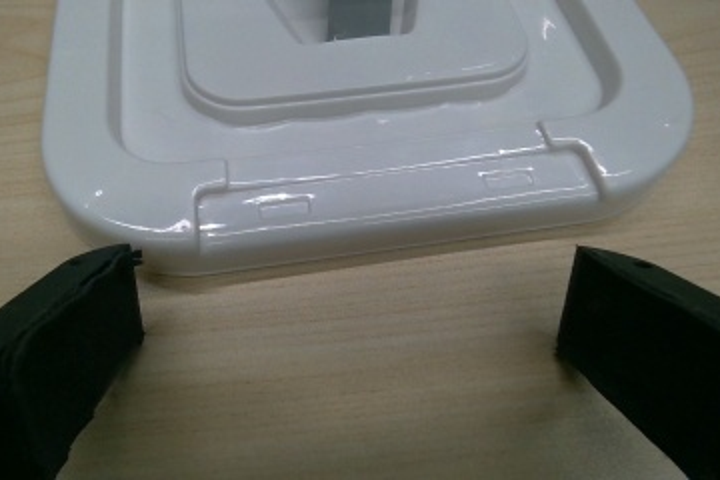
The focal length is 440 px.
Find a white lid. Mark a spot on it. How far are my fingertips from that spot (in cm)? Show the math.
Where the fingertips would meet: pixel (347, 269), depth ≈ 11.4 cm
White lid: pixel (367, 151), depth ≈ 10.8 cm
Ahead = object depth − fingertip depth = 10.8 − 11.4 = -0.6 cm
Right of the fingertips ≈ 0.5 cm
Down from the fingertips ≈ -3.0 cm
Total distance = √(ahead² + right² + down²) = √((-0.6)² + 0.5² + (-3.0)²) = 3.1 cm
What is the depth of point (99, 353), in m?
0.072
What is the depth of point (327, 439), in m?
0.091
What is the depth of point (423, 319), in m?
0.102
